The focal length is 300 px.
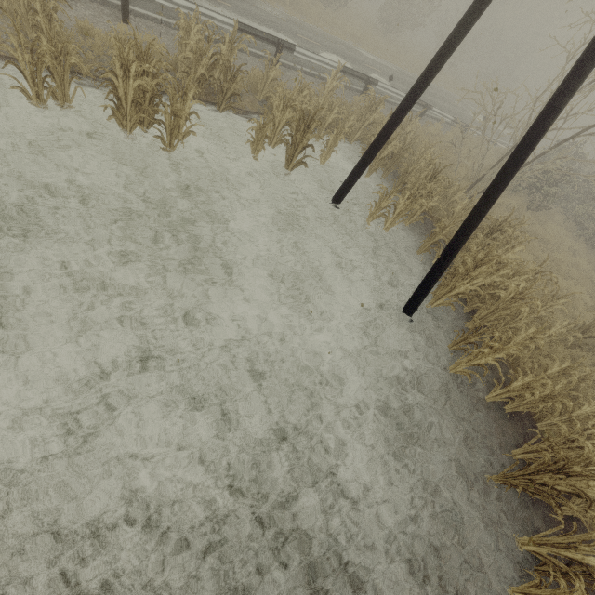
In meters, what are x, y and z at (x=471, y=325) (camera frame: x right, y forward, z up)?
(3.84, 6.55, -0.62)

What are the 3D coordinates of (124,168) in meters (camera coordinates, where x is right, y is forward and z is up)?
(-3.61, 6.19, 2.68)

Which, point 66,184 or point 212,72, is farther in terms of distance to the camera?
point 212,72

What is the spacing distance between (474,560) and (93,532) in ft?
17.5

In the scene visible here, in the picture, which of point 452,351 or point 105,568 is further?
point 452,351

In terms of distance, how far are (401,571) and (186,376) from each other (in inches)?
159

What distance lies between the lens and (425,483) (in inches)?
195

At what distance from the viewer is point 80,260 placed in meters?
4.73

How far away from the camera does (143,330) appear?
4.53 metres

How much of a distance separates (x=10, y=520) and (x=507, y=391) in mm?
7988

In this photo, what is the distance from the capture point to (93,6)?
829 centimetres

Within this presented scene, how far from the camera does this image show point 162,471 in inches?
144

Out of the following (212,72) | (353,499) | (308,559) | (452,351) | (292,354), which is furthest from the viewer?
(212,72)

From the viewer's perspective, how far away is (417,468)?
5070 mm

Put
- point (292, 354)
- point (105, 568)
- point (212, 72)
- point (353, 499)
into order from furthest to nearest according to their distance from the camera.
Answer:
point (212, 72) > point (292, 354) > point (353, 499) > point (105, 568)

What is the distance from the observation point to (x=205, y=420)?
418 cm

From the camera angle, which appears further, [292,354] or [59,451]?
[292,354]

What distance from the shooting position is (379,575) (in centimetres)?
396

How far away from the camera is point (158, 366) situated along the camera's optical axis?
14.2 ft

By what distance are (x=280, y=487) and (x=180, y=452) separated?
1.43m

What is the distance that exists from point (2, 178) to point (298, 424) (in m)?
6.34

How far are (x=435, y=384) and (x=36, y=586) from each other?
6.50 meters

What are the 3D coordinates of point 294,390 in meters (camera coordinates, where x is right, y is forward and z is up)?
(-0.05, 4.98, -1.55)
